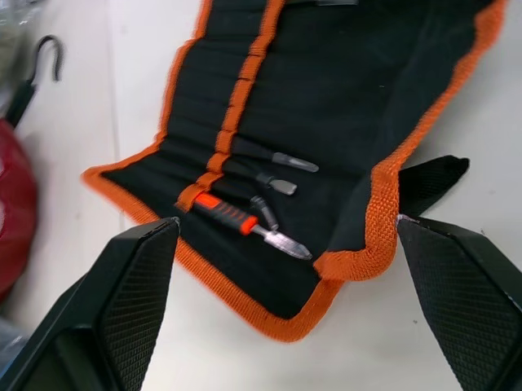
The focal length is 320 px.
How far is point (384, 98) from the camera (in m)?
0.156
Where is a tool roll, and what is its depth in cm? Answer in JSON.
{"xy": [287, 90], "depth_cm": 19.2}
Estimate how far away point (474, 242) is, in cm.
7.1
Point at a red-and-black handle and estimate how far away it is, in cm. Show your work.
Location: (231, 216)
Edge pixels: (221, 221), (229, 204)
Apparent span = √((229 - 221)² + (221 - 204)²) = 19 px
Real span ≈ 1.1 cm
Depth = focal length × real span / apparent span = 320 × 1.1 / 19 = 18.5 cm
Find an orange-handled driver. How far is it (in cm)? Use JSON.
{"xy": [213, 207], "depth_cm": 18.8}
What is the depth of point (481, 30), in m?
0.123
